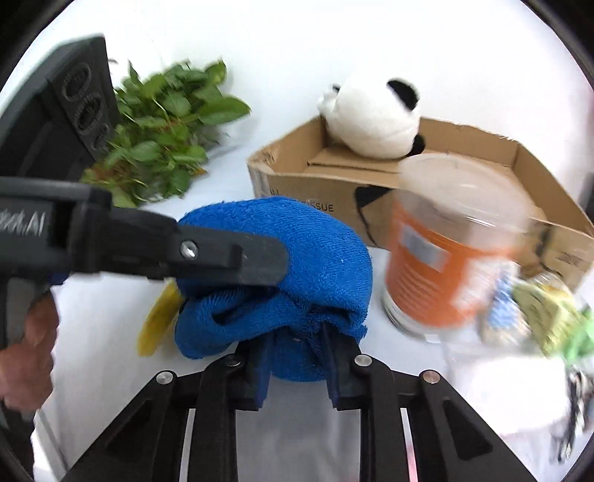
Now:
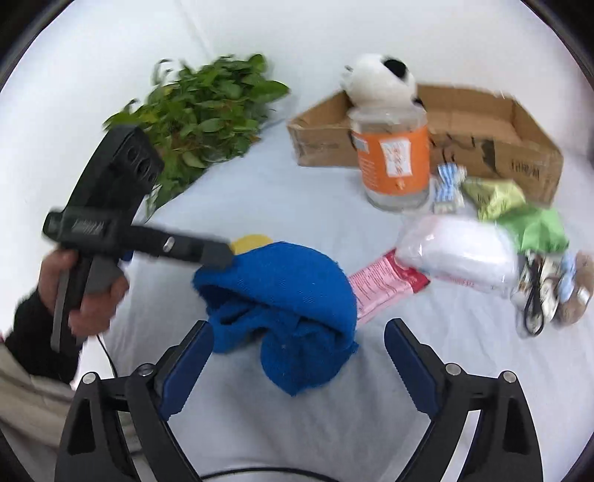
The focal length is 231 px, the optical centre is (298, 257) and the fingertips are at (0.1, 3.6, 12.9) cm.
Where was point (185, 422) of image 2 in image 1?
out of view
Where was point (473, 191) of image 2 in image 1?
[522, 298]
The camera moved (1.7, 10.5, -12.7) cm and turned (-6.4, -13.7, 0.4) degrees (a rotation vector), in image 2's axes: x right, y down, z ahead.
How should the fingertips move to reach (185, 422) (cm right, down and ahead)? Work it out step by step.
Match in image 1: out of view, so can't triangulate
Depth by eye ≈ 15.0 cm
Right of the camera ≈ -10.3 cm
Down from the camera ≈ 15.1 cm
Offset = (right, down, depth) − fingertips = (-10.3, 15.1, 15.0) − (0.1, 3.6, 12.9) = (-10.4, 11.5, 2.1) cm
Would closing now pinch that exact spot? no
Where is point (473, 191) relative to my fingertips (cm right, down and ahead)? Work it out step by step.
Match in image 1: (522, 298)
Lens distortion: too large to triangulate
Depth by eye ≈ 19.8 cm
Right of the camera ≈ 19.8 cm
Down from the camera ≈ -7.5 cm
Offset = (right, down, depth) − fingertips = (19.8, -7.5, 19.8) − (0.1, 3.6, 12.9) = (19.7, -11.1, 6.9) cm
Would closing now pinch that exact spot? no
